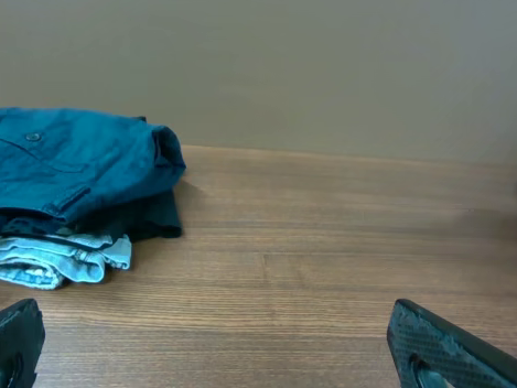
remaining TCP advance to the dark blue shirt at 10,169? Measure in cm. 22.1 centimetres
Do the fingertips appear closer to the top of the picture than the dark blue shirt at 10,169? no
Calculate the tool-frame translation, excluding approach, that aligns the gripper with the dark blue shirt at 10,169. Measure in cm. 18.5 centimetres to the left, 5.0 centimetres down
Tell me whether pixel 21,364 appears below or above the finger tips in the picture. below
